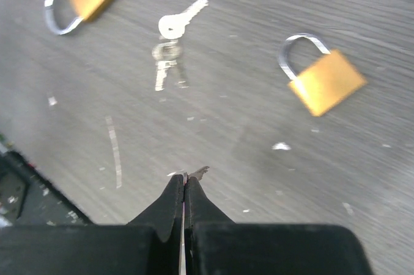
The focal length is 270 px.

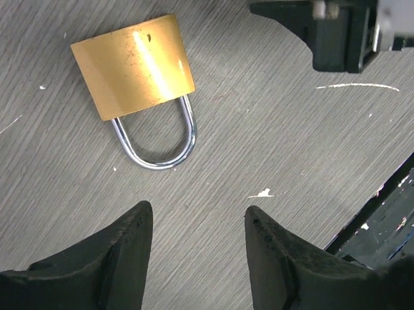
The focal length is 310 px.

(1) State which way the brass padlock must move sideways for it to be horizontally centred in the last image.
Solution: right
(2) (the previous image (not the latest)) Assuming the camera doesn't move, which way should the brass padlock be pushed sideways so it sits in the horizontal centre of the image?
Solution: left
